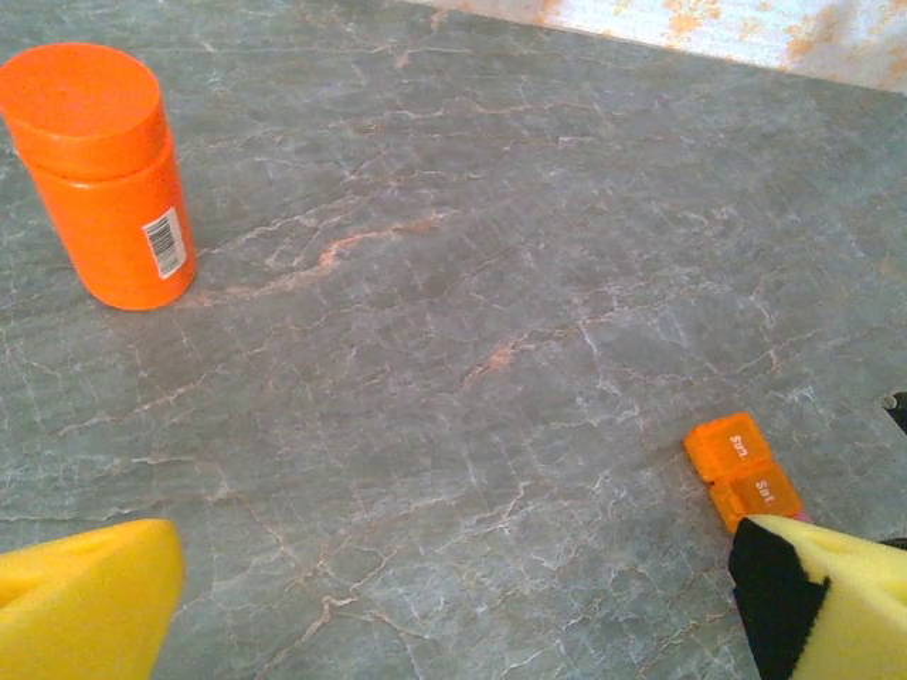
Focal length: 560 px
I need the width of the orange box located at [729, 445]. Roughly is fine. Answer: 0.04 m
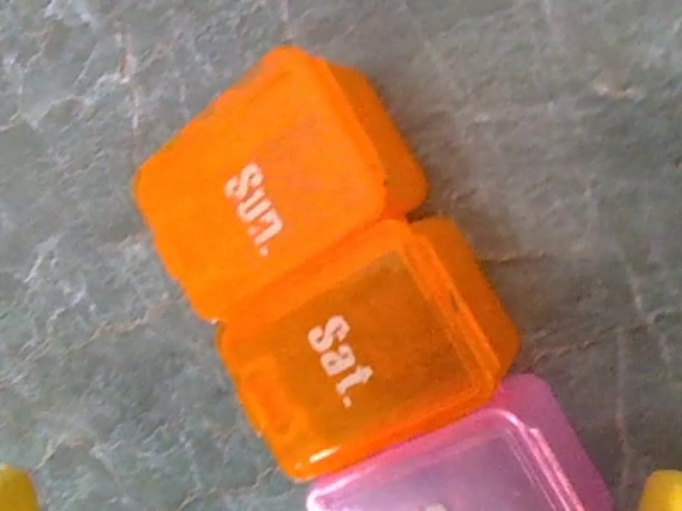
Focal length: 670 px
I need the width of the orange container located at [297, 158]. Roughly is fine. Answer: 0.03 m
